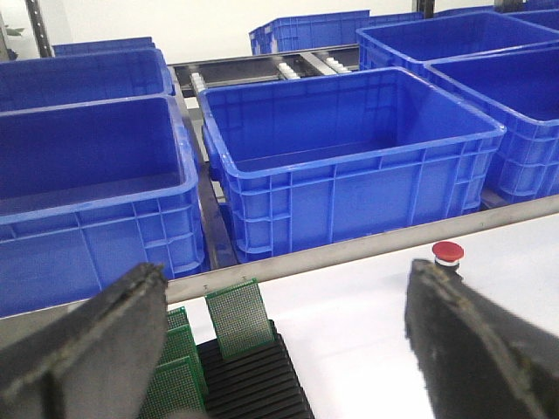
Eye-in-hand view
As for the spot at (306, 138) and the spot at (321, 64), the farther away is the spot at (321, 64).
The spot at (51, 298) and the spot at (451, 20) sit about 116.7 centimeters from each other.
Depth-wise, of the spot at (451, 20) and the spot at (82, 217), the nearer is the spot at (82, 217).
